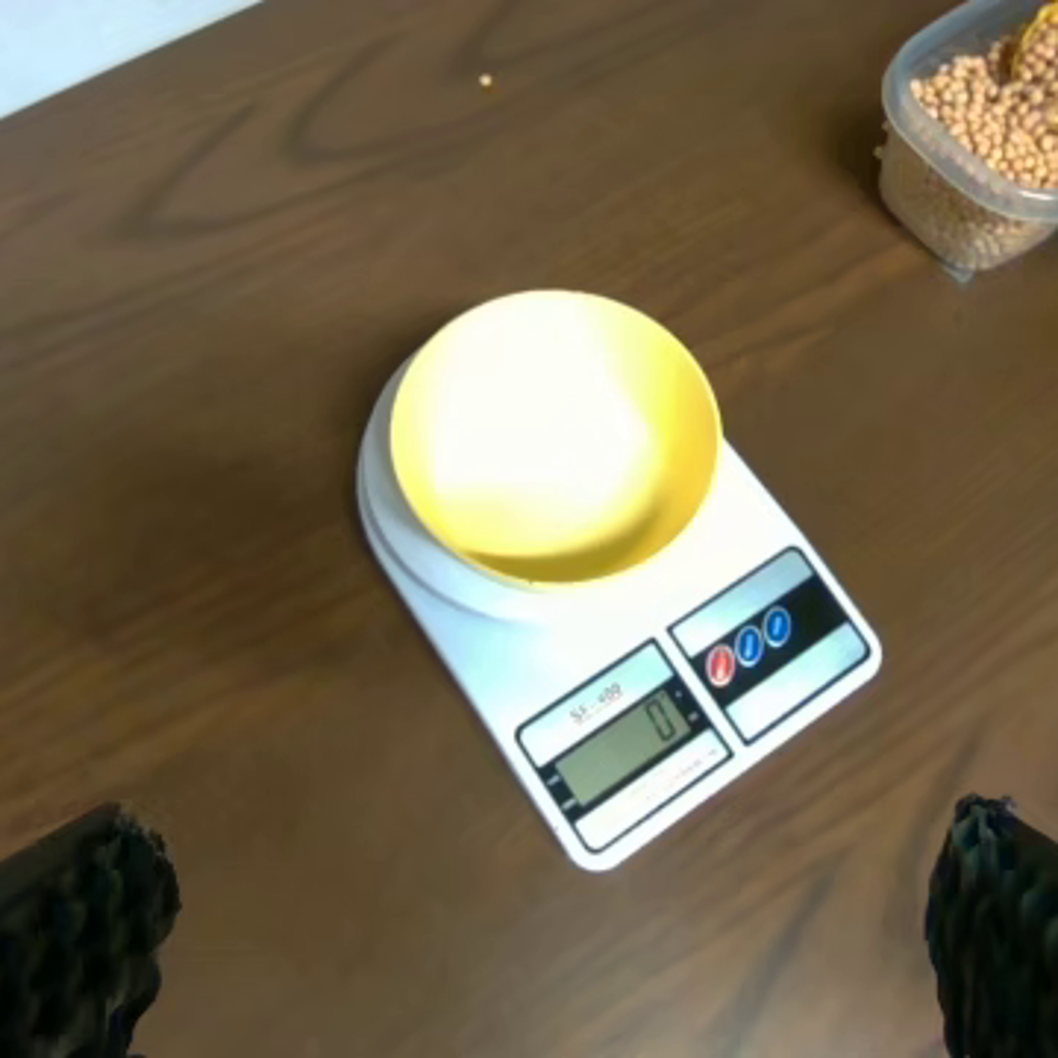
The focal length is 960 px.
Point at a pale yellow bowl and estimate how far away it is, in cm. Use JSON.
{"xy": [556, 421], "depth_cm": 39.4}
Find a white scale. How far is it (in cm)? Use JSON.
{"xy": [648, 677], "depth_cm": 37.6}
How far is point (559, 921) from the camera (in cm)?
35.9
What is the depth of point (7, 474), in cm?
41.9
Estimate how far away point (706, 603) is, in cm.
38.9
